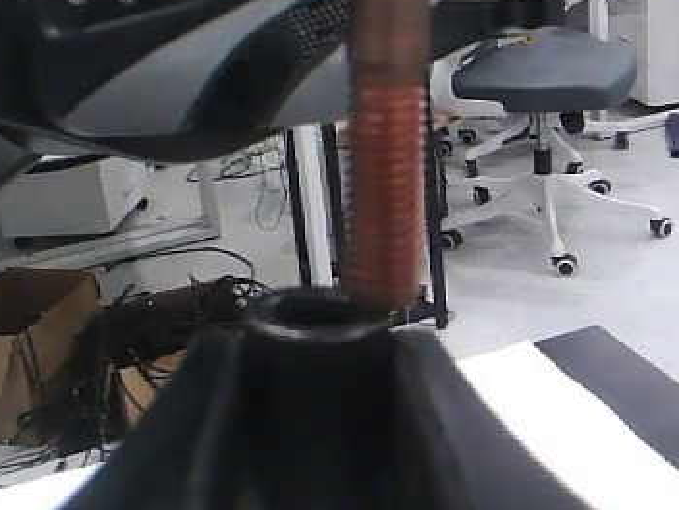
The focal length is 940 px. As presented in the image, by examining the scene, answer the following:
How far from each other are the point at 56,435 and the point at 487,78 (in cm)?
149.1

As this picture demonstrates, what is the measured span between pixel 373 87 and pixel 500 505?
4.5cm

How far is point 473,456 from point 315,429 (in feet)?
0.076

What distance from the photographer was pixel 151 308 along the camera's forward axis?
87.98 inches

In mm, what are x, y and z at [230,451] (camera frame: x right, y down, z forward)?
(-12, 21, 107)

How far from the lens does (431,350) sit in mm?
114

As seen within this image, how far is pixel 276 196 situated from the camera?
11.194 feet

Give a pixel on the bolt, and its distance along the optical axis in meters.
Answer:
[390,128], 0.105 meters

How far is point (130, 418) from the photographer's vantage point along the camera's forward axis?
200.5cm

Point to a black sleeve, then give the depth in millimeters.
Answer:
(317, 478), 109 millimeters

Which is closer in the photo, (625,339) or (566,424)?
(566,424)

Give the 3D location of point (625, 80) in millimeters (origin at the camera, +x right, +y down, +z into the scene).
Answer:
(786, -479, 2591)

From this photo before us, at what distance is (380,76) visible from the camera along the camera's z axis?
0.103m

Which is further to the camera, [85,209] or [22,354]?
[85,209]

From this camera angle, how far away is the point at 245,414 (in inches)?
4.34

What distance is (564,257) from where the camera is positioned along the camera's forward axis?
261.7 centimetres

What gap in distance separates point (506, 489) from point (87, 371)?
2.145 metres

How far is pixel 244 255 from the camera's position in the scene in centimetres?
294.3
